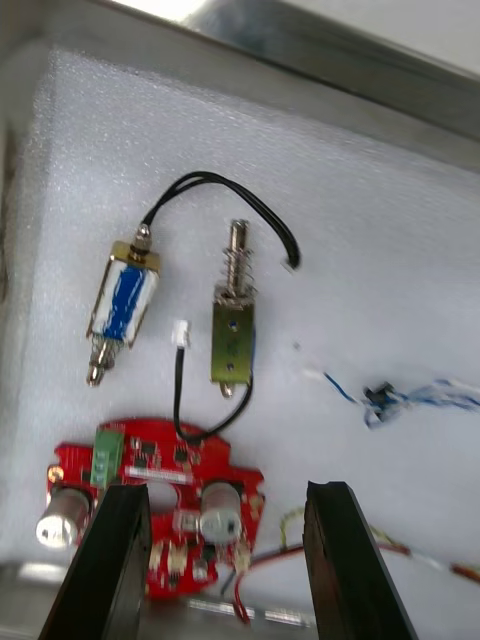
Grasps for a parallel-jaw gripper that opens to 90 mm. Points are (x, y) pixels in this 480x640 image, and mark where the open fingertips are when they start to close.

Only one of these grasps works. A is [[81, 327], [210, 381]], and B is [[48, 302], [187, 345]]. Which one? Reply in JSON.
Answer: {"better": "B", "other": "blocked"}

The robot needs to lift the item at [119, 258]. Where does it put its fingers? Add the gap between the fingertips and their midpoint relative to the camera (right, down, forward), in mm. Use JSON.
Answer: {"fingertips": [[65, 301], [173, 337]], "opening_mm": 39, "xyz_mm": [-38, 3, 136]}

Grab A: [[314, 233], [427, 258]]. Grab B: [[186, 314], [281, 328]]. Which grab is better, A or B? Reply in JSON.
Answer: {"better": "B", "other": "misses"}

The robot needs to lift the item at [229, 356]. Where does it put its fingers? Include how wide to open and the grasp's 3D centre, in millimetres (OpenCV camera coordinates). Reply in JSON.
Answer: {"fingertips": [[179, 326], [283, 329]], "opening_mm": 37, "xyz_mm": [0, 6, 138]}

